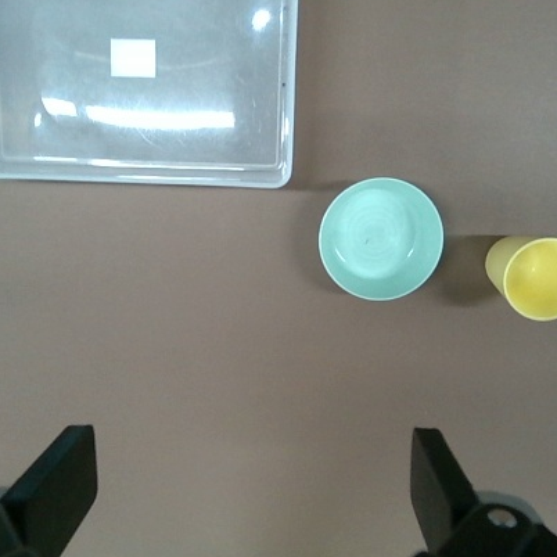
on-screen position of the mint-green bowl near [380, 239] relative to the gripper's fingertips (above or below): above
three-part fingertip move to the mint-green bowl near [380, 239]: right by 0.107 m, then up by 0.046 m, then forward by 0.402 m
